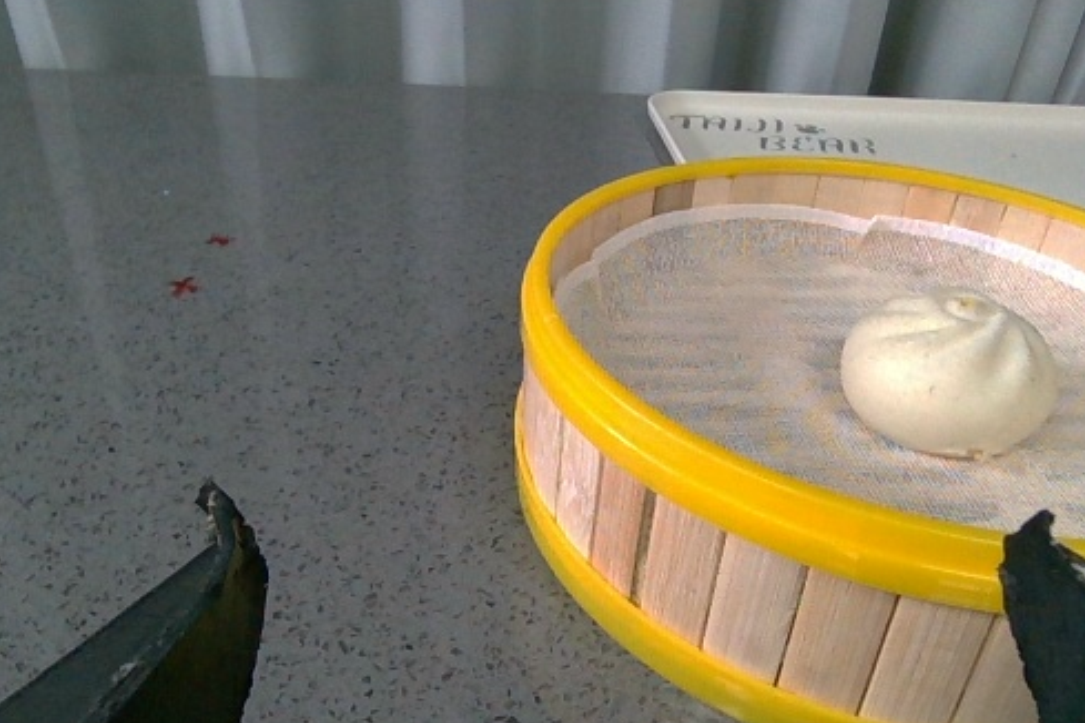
For the white pleated bun, the width is 58 mm.
Between the white pleated bun and the yellow-rimmed wooden steamer basket, the one more in the foreground is the yellow-rimmed wooden steamer basket.
